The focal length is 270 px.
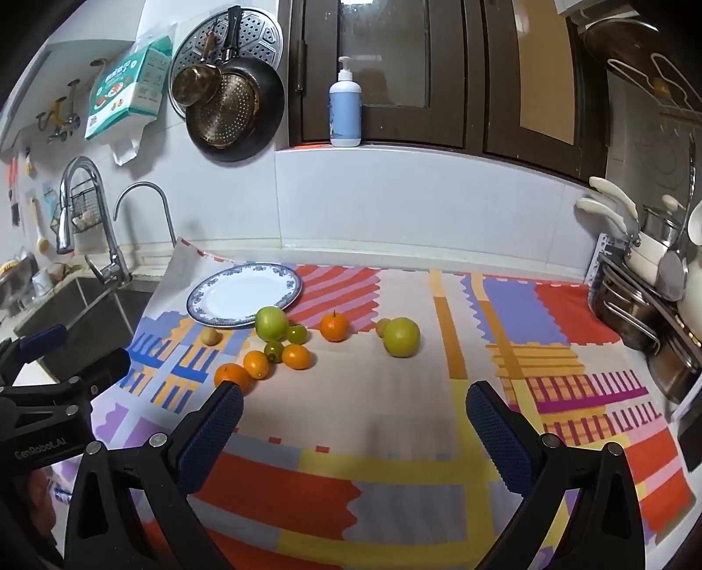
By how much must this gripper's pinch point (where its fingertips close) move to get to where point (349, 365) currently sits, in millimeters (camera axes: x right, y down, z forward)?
(-8, 43, 206)

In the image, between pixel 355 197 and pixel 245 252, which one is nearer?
pixel 355 197

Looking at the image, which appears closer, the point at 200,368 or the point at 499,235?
the point at 200,368

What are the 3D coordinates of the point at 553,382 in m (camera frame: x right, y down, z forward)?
(0.278, 0.112, 0.291)

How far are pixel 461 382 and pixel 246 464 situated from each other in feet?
0.86

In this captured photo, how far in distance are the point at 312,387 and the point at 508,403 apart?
9.38 inches

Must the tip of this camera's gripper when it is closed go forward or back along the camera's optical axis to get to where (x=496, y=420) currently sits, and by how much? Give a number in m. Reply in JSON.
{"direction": "back", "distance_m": 0.050}

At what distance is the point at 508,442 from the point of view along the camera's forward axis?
0.07 meters

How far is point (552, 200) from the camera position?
0.41 meters

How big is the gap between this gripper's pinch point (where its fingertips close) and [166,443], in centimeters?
9.1

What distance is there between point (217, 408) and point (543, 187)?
0.59 metres

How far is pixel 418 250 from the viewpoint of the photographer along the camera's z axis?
52.0 centimetres

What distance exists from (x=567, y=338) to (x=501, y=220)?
259mm

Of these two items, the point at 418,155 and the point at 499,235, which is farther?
the point at 499,235

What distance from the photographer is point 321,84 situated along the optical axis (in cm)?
41.5

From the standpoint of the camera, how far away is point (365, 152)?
432 millimetres

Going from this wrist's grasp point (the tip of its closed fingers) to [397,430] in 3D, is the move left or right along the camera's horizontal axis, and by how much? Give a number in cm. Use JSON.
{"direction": "right", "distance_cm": 4.2}

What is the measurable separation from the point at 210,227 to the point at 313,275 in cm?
28.2

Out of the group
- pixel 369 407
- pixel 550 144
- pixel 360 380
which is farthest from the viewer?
pixel 550 144

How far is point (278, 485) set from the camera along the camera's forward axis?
19.8 centimetres

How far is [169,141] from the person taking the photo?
432 mm

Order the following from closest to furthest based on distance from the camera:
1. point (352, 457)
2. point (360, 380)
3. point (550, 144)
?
point (352, 457) < point (360, 380) < point (550, 144)

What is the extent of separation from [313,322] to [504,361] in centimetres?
28.8

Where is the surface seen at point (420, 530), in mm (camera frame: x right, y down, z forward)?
(55, 192, 161)

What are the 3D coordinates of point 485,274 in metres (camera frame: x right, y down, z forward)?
(0.268, -0.057, 0.511)

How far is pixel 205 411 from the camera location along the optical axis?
3.10 inches

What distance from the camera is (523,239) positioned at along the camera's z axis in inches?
18.57
